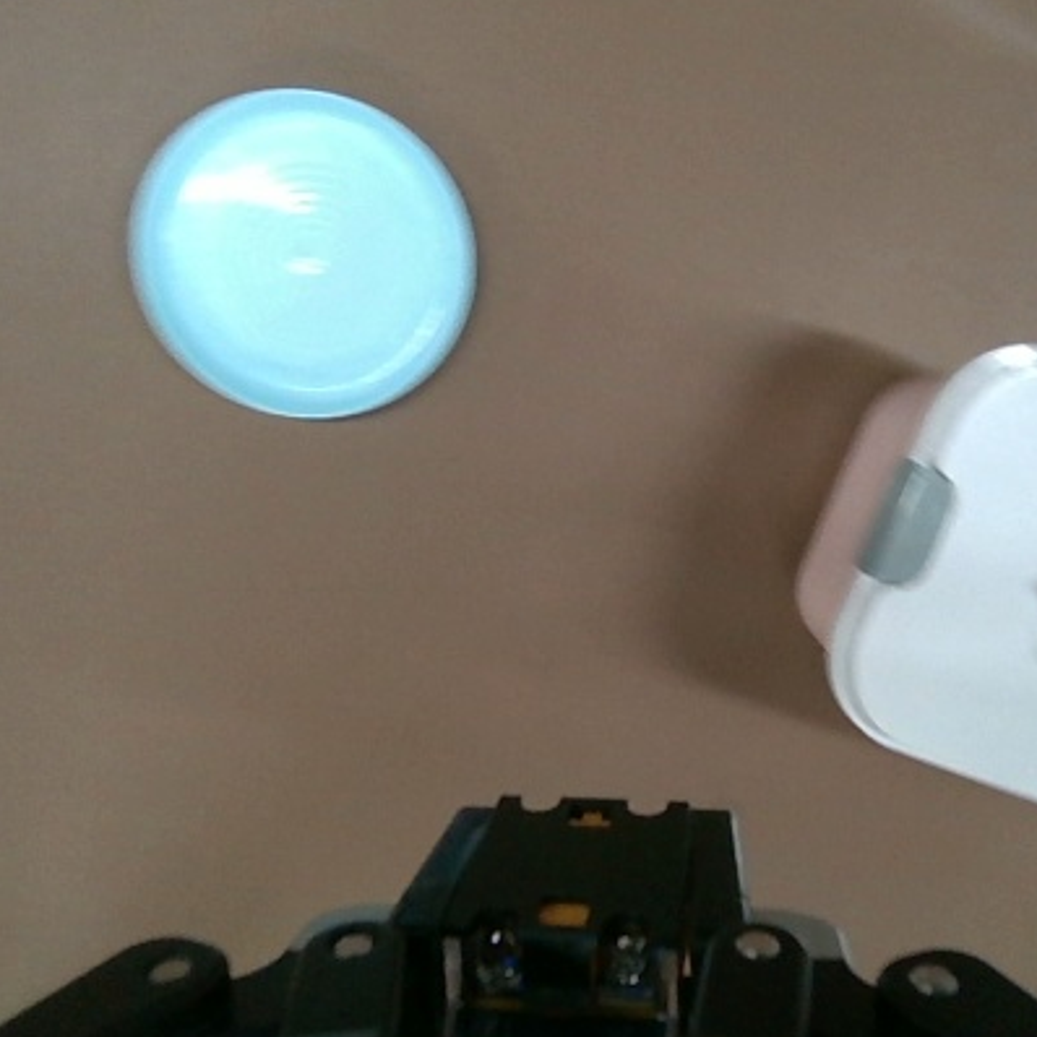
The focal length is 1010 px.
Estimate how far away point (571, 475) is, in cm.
66.1
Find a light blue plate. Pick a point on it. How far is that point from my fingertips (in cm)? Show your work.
Where the fingertips would meet: at (588, 901), depth ≈ 16.4 cm
Light blue plate: at (298, 227), depth ≈ 59.2 cm
Ahead = object depth − fingertip depth = 59.2 − 16.4 = 42.8 cm
Right of the fingertips ≈ -19.8 cm
Down from the fingertips ≈ -23.4 cm
Straight-line distance = √(ahead² + right² + down²) = √(42.8² + (-19.8)² + (-23.4)²) = 52.6 cm
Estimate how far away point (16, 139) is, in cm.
56.0
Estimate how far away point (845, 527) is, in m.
0.63
